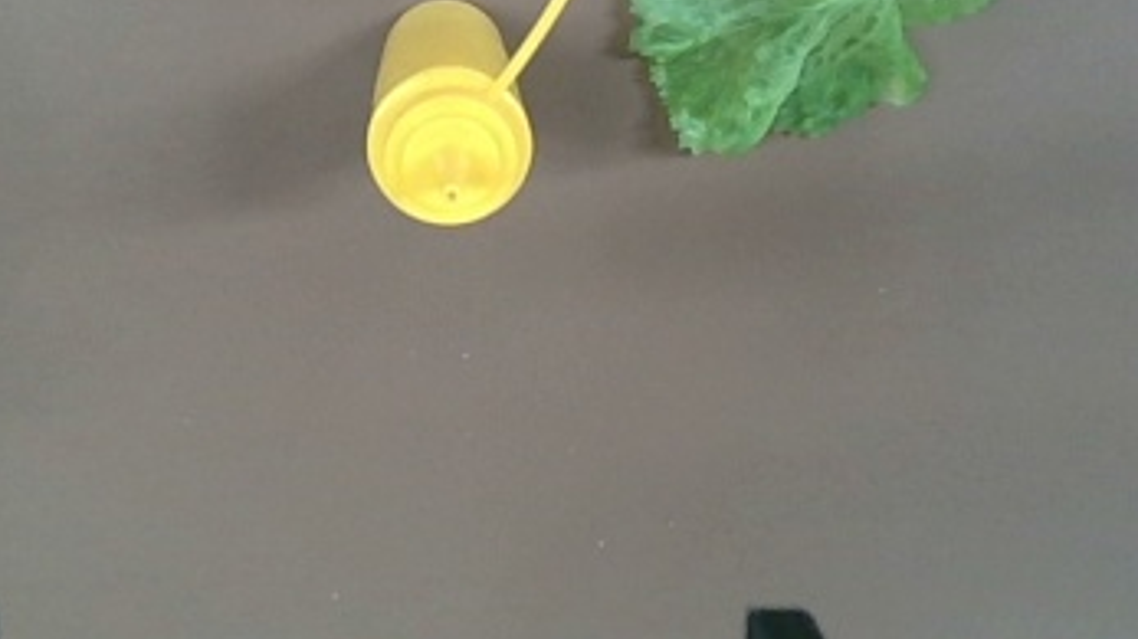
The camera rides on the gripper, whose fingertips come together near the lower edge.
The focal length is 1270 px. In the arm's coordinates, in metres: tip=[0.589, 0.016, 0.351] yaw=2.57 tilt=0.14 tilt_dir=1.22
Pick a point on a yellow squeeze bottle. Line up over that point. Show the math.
Yellow squeeze bottle: at (447, 145)
Spot straight below the gripper: (400, 210)
Gap right in the picture ~ 0.014 m
Gap up in the picture ~ 0.019 m
Picture right, in the arm's axes = (cos(yaw), sin(yaw)) = (cos(2.57), sin(2.57)) = (-0.841, 0.541)
Picture up, in the arm's axes = (-sin(yaw), cos(yaw)) = (-0.541, -0.841)
Move = gap right * picture right + gap up * picture up = 0.014 * (-0.841, 0.541) + 0.019 * (-0.541, -0.841) = (-0.022, -0.008) m
Goal = tip + move = (0.589, 0.016) + (-0.022, -0.008) = (0.567, 0.008) m
Length of the move = sqrt((-0.022)**2 + (-0.008)**2) = 0.023 m
Lined up before moving (within 0.02 m)? 0.023 >= 0.02, so no
